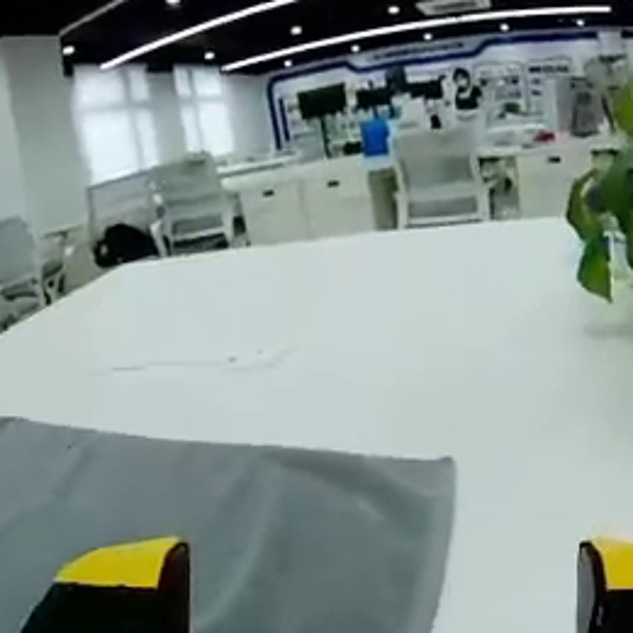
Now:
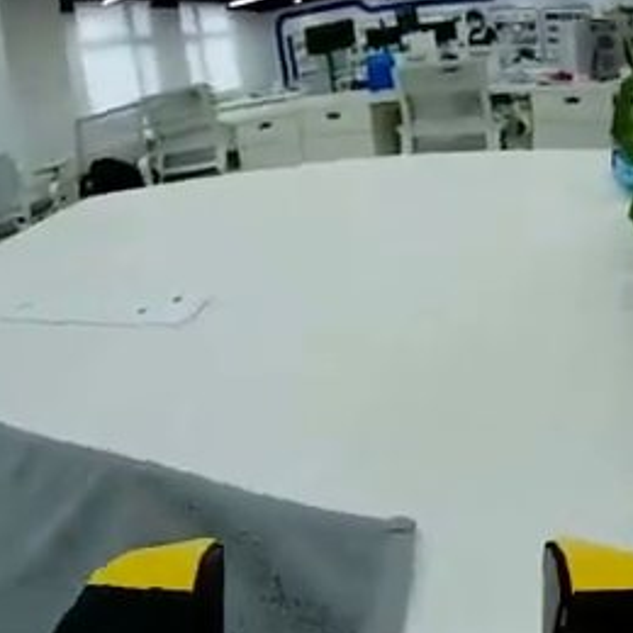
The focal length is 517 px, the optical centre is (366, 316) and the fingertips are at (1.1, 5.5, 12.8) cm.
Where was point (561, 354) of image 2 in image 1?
[534, 373]
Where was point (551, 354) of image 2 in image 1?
[528, 374]
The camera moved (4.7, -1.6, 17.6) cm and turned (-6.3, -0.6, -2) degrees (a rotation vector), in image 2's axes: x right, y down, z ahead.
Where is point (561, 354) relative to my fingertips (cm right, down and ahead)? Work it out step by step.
In image 1: (534, 373)
Lens distortion: small
Without the rotation = (534, 373) rotated by (6.3, 0.6, 2) degrees = (538, 322)
Disparity in y = 322 - 354 = -32 px
Pixels from centre = 322 - 316 = 6 px
Depth = (focal length × move down - pixels from centre × move ahead) / disparity = (517 × (-1.6) - 6 × 17.6) / (-32) = (-827.2 - 105.6) / (-32) = -932.8 / (-32) = 29.1 cm
Right of the camera ≈ 11.6 cm
Down from the camera ≈ 2.3 cm
From the fingertips = (right, down, depth) - fingertips = (11.6, 2.3, 29.1) - (1.1, 5.5, 12.8) = (10.5, -3.2, 16.3) cm
Between the fingers? no
